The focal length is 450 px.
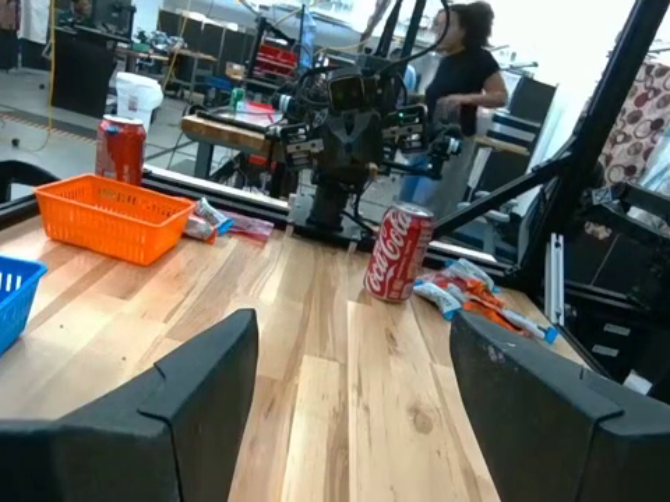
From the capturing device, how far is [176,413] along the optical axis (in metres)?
0.060

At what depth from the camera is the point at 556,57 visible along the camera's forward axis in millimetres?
4497

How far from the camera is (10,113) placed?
441.4 centimetres

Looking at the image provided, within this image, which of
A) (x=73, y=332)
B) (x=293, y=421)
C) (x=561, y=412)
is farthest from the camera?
(x=73, y=332)

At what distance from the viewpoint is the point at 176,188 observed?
2.527ft

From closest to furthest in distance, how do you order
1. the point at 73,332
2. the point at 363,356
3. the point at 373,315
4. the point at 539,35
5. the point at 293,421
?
1. the point at 293,421
2. the point at 73,332
3. the point at 363,356
4. the point at 373,315
5. the point at 539,35

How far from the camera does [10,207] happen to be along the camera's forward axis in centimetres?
52.6

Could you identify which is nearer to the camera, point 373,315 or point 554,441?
point 554,441

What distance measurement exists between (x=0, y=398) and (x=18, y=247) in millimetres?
243

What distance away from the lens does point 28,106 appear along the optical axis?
477.9 cm

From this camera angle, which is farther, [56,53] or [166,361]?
[56,53]

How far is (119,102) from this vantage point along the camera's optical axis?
5004 millimetres

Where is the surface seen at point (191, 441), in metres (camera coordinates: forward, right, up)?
(0.064, -0.021, -0.028)

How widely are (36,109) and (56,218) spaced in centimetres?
540.3

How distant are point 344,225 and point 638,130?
3103mm

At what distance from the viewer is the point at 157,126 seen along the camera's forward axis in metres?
5.300

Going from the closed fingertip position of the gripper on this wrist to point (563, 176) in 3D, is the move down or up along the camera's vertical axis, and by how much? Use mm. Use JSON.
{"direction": "up", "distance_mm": 137}

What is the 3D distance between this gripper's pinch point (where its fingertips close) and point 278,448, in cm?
24.3

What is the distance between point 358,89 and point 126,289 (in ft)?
1.189

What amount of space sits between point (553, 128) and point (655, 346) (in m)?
4.027

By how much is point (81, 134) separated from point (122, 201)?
182.48 inches

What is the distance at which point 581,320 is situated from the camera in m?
0.794

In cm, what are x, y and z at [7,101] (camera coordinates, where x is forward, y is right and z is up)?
(471.9, -353.9, 162.2)

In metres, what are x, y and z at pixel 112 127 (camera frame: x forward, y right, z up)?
(0.620, -0.312, 0.173)

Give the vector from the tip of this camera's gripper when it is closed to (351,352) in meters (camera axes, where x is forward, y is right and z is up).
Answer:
(0.353, 0.010, -0.083)

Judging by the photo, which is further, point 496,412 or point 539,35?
point 539,35

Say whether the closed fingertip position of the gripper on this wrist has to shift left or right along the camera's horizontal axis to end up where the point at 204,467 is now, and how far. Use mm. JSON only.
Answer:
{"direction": "left", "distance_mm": 27}
